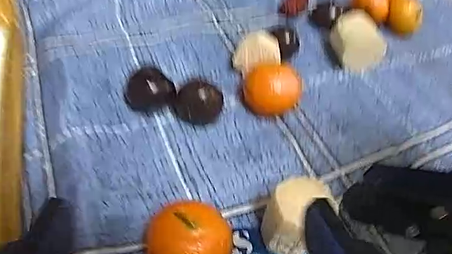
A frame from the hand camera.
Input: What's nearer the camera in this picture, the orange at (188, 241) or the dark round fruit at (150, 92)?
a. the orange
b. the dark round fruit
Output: a
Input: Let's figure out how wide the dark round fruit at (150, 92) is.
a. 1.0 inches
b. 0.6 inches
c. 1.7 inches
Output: a
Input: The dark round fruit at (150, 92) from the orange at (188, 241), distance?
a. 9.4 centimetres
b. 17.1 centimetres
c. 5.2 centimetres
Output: a
